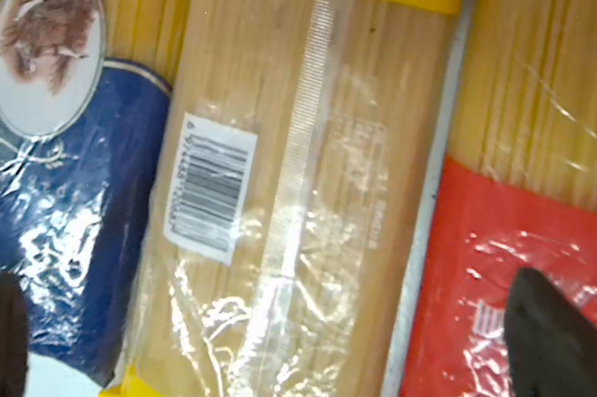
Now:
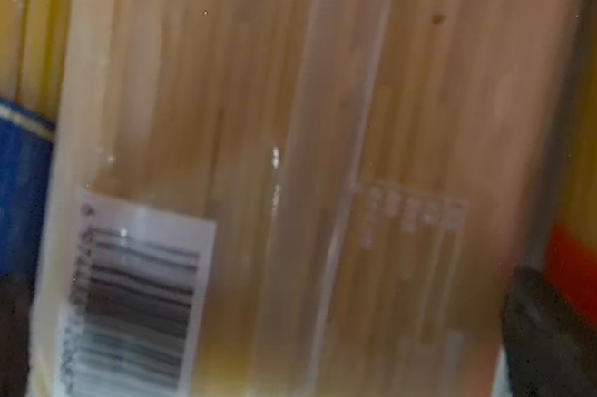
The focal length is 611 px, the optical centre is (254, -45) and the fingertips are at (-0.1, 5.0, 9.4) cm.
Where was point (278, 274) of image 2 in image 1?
[289, 164]
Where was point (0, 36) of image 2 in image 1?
[148, 32]
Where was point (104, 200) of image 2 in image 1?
[199, 120]
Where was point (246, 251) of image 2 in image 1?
[272, 151]
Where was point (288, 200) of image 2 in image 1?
[295, 124]
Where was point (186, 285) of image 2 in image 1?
[239, 168]
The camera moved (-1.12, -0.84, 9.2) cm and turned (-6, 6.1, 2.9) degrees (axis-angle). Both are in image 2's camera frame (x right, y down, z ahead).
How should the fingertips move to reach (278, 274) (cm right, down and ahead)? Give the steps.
Same point in image 1: (289, 164)
Lens distortion: small
Without the rotation = (289, 164) rotated by (6, -6.1, -2.9) degrees = (232, 94)
Parallax in y = 94 - 274 = -180 px
Pixels from centre = 94 - (-45) = 139 px
Depth = (focal length * move down - pixels from centre * move ahead) / parallax = (611 * (-0.84) - 139 * 9.2) / (-180) = (-513.24 - 1278.8) / (-180) = -1792.04 / (-180) = 10.0 cm
Right of the camera: about 0.4 cm
Down from the camera: about 4.9 cm
Offset = (right, down, depth) - fingertips = (0.4, 4.9, 10.0) - (-0.1, 5.0, 9.4) = (0.5, -0.1, 0.6) cm
Is that point where the fingertips would close? maybe
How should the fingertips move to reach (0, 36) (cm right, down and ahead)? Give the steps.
Same point in image 1: (148, 32)
Lens distortion: small
Without the rotation = (148, 32) rotated by (6, -6.1, -2.9) degrees = (83, -24)
Parallax in x = 83 - 0 = 83 px
Pixels from centre = 83 - 254 = -171 px
Depth = (focal length * move right - pixels from centre * move ahead) / parallax = (611 * (-1.12) - (-171) * 9.2) / 83 = (-684.32 - (-1573.2)) / 83 = 888.88 / 83 = 10.7 cm
Right of the camera = (x - centre x) * depth / focal length = (0 - 254) * 10.7 / 611 = -4.4 cm
Down from the camera = (y - centre y) * depth / focal length = (36 - (-45)) * 10.7 / 611 = 1.4 cm
Offset = (right, down, depth) - fingertips = (-4.4, 1.4, 10.7) - (-0.1, 5.0, 9.4) = (-4.3, -3.6, 1.3) cm
Is that point where the fingertips would close? no
